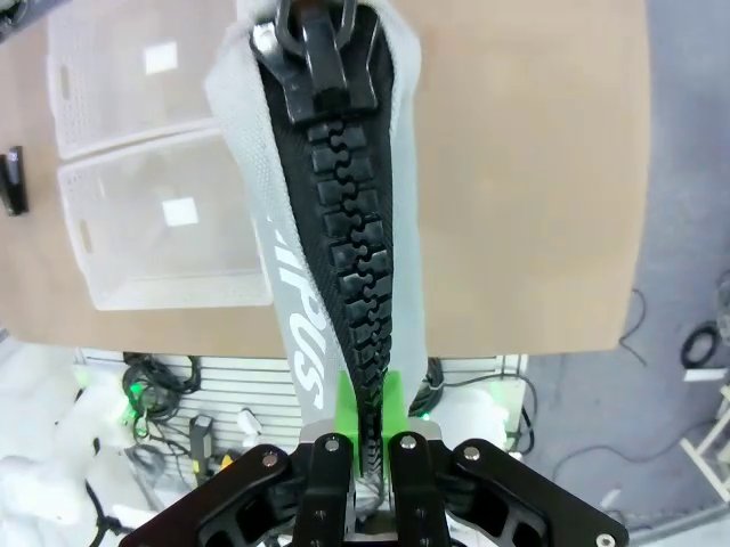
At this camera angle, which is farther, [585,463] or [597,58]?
[585,463]

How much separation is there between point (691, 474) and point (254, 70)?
9.875ft

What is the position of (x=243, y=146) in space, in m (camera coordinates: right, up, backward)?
(-0.030, 0.032, -0.094)

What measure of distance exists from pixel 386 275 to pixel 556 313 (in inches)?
20.03

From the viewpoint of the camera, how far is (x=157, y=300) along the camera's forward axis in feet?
1.685

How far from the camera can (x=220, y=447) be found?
2.930 feet

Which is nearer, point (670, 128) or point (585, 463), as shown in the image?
point (670, 128)

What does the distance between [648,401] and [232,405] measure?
185.2 cm

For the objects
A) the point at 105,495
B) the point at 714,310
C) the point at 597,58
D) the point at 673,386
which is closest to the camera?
the point at 597,58

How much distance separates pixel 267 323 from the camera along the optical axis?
583mm

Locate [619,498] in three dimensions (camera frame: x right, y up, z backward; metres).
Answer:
(1.513, -1.311, -1.899)

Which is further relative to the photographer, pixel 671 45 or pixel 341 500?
pixel 671 45

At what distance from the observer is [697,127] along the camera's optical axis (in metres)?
1.116

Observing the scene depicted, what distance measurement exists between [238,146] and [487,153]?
1.384 ft

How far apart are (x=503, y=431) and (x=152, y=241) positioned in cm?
69.3

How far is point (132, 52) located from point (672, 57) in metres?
1.604

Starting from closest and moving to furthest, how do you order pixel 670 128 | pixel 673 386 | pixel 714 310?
1. pixel 670 128
2. pixel 714 310
3. pixel 673 386

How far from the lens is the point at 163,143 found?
419 millimetres

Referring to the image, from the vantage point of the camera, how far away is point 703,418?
1.641 m

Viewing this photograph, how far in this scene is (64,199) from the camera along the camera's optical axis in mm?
449

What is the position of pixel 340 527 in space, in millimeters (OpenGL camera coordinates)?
(-5, -52, -76)

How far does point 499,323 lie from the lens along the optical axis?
1.803 ft

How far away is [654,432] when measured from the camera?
66.57 inches
